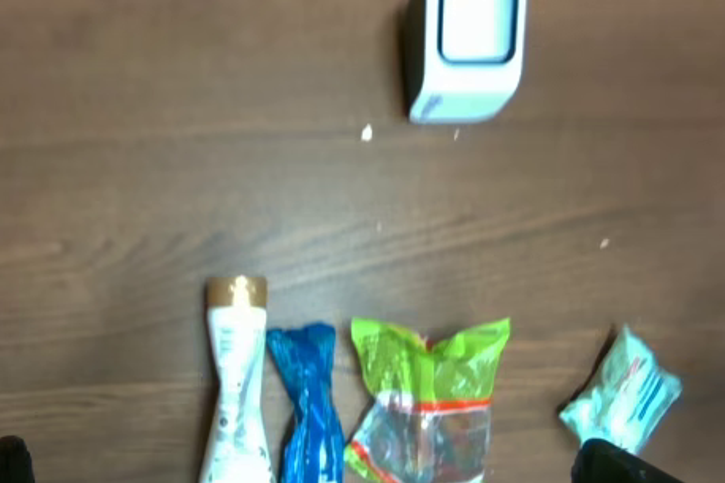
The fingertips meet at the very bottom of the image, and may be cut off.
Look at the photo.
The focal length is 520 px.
1. Forward gap along the gripper's pointing direction between gripper tips and the snack packet at column 299, row 347, in centimeters?
The approach depth from the fingertips to the snack packet at column 299, row 347 is about 28.9 cm.
2. Could you work out how far sideways the hand needs to shift to line up with the snack packet at column 299, row 347, in centimeters?
The side-to-side move that centers the gripper on the snack packet at column 299, row 347 is 0.5 cm to the right.
